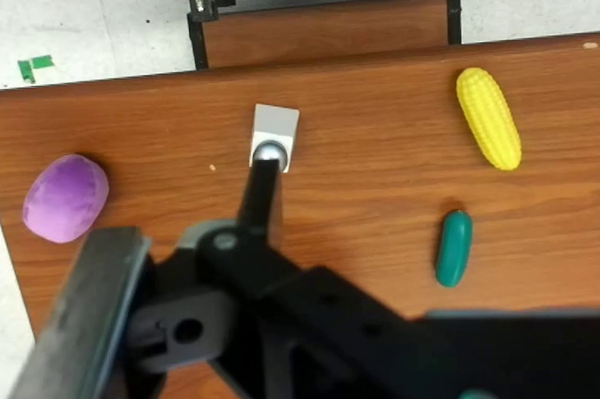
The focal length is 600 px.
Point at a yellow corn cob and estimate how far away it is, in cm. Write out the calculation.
Pixel: (480, 94)
Opposite edges: (468, 68), (511, 170)
Apparent size = sqrt((511 - 468)^2 + (170 - 68)^2) = 111 px
Real size ≈ 8.5 cm
Depth = focal length * real size / apparent size = 600 * 8.5 / 111 = 45.9 cm
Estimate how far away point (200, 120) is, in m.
0.492
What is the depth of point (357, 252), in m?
0.538
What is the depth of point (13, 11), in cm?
118.0
